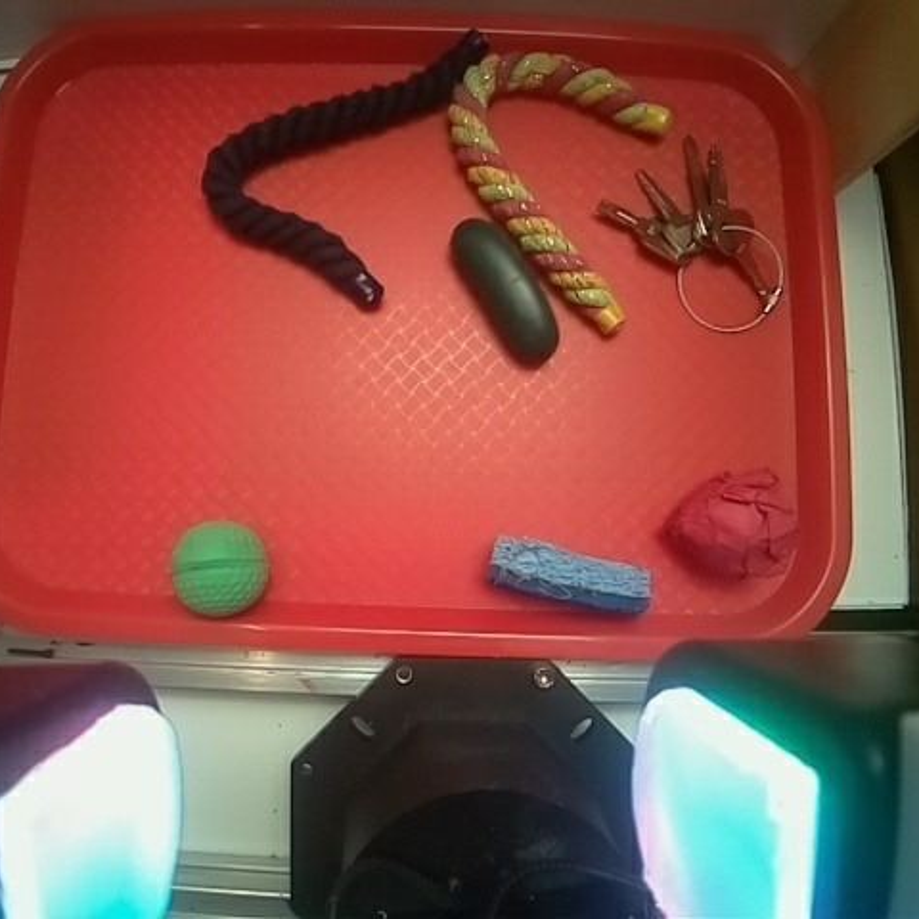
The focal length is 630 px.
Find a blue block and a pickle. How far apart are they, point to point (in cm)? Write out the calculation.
Blue block: at (569, 573), depth: about 25.7 cm
Pickle: at (504, 291), depth: about 27.5 cm
Difference across the image: about 12.2 cm
Depth difference = 27.5 - 25.7 = 1.8 cm
Distance = sqrt(difference across the image^2 + depth difference^2) = sqrt(12.2^2 + 1.8^2) = 12.3 cm
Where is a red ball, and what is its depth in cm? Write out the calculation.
Location: (734, 523)
Edge pixels: (665, 529), (795, 522)
Span in the image = sqrt((795 - 665)^2 + (529 - 522)^2) = 130 px
Physical span: about 5.3 cm
Depth = focal length * physical span / span in the image = 630 * 5.3 / 130 = 25.7 cm
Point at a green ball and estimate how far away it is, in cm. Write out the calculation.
Location: (223, 565)
Edge pixels: (173, 569), (268, 569)
Span in the image = 268 - 173 = 95 px
Physical span: about 3.8 cm
Depth = focal length * physical span / span in the image = 630 * 3.8 / 95 = 25.2 cm
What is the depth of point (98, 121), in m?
0.299
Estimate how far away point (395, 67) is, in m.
0.303
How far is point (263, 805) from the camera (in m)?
0.273
